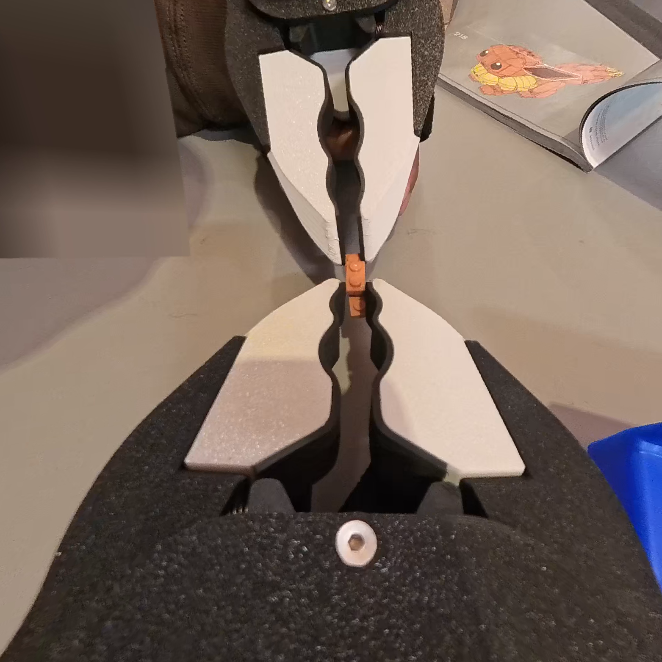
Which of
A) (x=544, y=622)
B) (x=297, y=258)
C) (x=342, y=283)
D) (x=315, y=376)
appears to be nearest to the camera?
(x=544, y=622)

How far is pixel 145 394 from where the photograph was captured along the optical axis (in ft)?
0.581

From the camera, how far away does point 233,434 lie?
0.073m

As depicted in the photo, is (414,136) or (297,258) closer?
(414,136)

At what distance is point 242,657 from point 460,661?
0.025 meters

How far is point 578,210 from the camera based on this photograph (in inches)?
8.19

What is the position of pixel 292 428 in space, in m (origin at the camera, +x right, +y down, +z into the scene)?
(-0.007, 0.020, 0.073)

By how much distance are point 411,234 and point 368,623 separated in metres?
0.196

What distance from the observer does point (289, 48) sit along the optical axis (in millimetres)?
147

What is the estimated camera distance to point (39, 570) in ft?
0.491

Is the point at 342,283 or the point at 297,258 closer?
the point at 342,283

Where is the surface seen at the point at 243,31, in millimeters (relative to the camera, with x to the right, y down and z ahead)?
(-37, -128, 139)

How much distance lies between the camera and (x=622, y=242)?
0.640 ft

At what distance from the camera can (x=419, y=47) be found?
0.130 m

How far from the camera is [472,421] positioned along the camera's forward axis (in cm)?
7.3

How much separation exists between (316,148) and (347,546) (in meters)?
0.139

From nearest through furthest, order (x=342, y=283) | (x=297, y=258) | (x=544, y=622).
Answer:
1. (x=544, y=622)
2. (x=342, y=283)
3. (x=297, y=258)

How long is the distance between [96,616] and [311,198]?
5.20 inches

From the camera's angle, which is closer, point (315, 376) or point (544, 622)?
point (544, 622)

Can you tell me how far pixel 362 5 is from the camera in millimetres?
128

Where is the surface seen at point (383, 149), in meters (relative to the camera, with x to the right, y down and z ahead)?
(0.023, -0.077, 0.136)

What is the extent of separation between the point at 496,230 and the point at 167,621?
0.227 meters

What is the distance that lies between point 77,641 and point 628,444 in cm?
14.0
